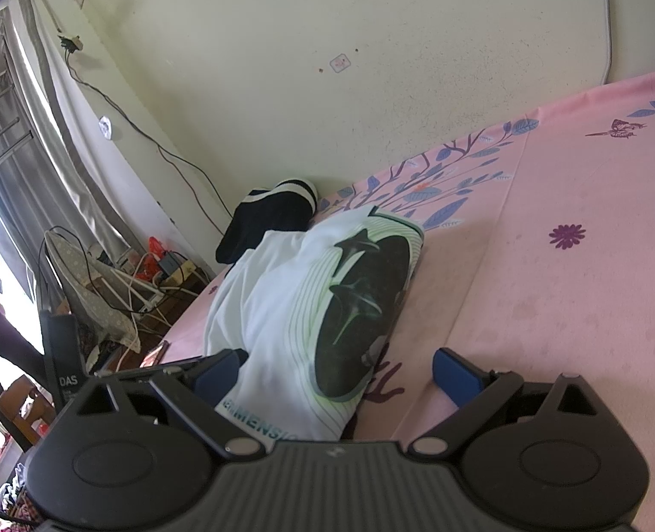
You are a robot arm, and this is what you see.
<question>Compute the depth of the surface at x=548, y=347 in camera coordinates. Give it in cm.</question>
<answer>approx. 11.4 cm</answer>
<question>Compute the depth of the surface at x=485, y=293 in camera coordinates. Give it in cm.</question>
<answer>approx. 17.1 cm</answer>
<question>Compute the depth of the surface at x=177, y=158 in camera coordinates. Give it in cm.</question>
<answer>approx. 81.6 cm</answer>
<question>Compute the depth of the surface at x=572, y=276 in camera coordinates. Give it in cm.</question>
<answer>approx. 13.3 cm</answer>
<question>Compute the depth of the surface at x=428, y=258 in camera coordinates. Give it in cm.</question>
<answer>approx. 24.0 cm</answer>
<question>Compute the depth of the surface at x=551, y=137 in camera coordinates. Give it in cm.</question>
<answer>approx. 27.9 cm</answer>
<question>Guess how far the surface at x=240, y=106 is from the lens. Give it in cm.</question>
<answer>approx. 61.4 cm</answer>
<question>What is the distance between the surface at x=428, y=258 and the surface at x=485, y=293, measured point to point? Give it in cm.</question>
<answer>approx. 7.4 cm</answer>
